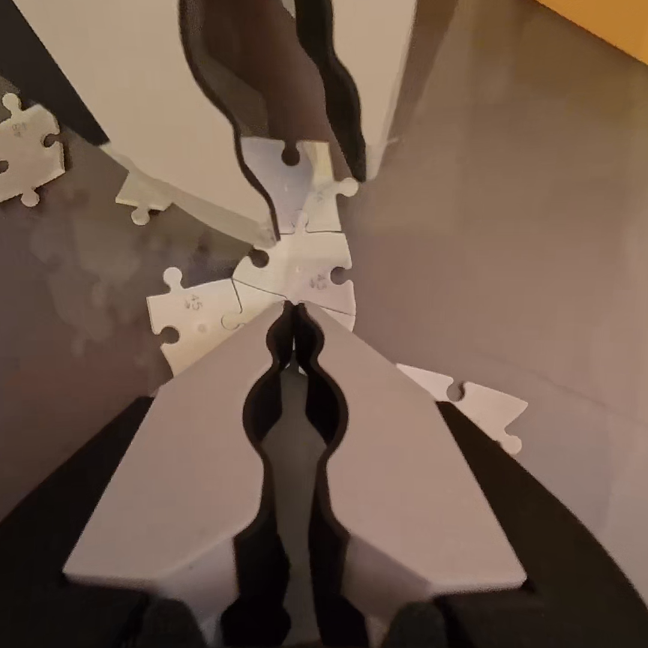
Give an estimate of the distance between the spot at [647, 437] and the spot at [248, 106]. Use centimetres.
16.5
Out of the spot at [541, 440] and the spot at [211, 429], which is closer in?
spot at [211, 429]
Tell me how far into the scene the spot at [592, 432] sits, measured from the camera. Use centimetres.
15.0
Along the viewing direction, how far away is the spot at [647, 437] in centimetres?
15.0
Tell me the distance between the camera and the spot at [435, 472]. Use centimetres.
7.9
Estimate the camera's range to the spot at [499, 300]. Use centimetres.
15.7
